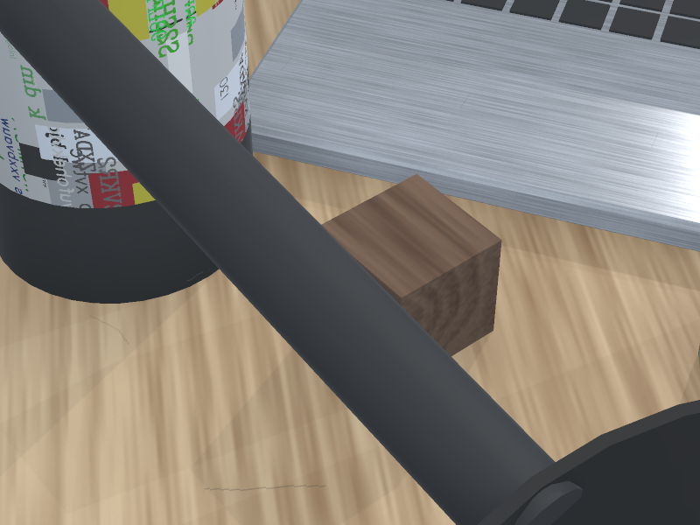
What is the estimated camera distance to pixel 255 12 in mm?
588

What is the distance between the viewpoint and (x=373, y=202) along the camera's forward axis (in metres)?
0.45

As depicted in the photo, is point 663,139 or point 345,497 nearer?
point 345,497

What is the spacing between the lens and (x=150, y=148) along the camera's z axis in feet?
1.06

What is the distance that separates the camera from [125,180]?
43.9 centimetres

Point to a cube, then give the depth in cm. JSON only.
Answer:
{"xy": [427, 259], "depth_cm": 43.2}

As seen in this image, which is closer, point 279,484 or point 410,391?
point 410,391

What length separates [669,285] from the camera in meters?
0.48

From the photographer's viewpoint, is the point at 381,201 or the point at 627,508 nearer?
the point at 627,508

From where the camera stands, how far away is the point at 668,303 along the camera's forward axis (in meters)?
0.47

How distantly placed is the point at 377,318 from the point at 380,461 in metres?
0.14

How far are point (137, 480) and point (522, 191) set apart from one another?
0.529ft

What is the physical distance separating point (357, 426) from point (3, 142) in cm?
13.2

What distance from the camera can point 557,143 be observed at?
1.675 feet

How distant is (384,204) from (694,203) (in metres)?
0.11

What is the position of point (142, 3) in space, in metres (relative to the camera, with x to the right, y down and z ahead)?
(-0.055, -0.069, 0.401)

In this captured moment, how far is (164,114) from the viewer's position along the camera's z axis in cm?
32.3

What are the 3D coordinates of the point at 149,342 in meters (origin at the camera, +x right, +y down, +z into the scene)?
(-0.061, 0.024, 0.461)
